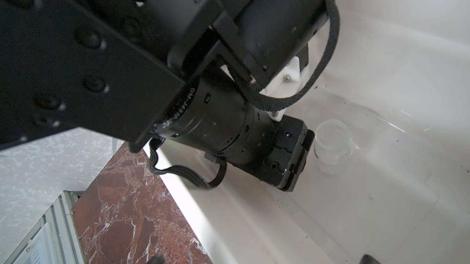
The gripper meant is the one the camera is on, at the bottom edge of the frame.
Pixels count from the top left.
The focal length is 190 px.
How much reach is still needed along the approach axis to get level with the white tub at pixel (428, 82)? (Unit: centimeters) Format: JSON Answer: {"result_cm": 12.8}
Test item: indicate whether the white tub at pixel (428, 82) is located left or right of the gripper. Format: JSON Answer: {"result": "right"}
